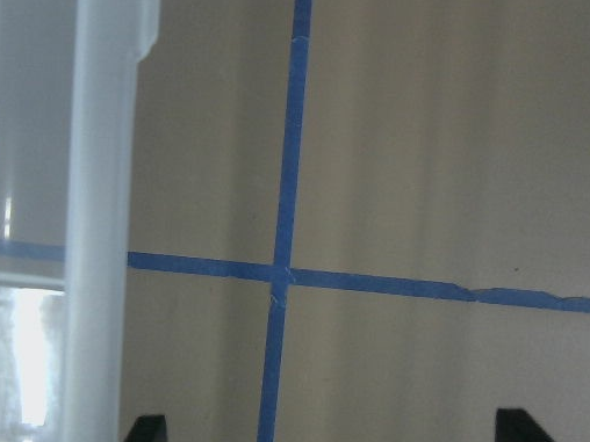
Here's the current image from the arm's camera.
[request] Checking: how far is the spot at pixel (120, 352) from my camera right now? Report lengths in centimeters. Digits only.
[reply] 32
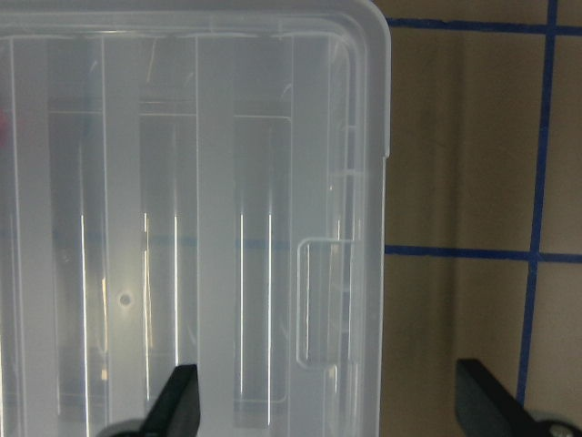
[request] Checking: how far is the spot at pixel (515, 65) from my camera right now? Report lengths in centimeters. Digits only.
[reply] 44
